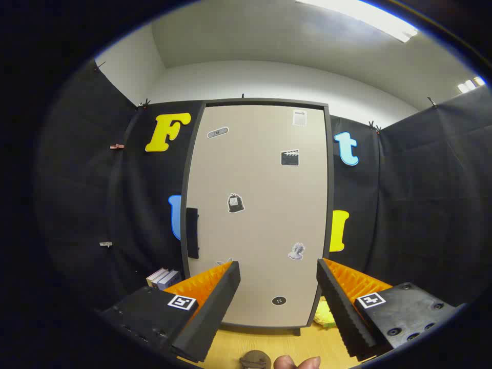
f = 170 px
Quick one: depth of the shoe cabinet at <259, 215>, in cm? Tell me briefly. The shoe cabinet at <259, 215> appears at a camera distance of 35.9cm.
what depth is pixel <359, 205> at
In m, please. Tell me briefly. The camera sees pixel <359, 205> at a depth of 0.831m.
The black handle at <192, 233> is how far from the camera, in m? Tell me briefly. In camera coordinates, the black handle at <192, 233> has a depth of 0.377m.
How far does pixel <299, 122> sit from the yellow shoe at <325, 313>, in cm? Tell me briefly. The distance of the yellow shoe at <325, 313> from pixel <299, 122> is about 78.4cm.
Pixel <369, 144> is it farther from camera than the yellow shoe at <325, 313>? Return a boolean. true
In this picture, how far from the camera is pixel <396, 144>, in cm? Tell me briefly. Pixel <396, 144> is at a depth of 68.7cm.
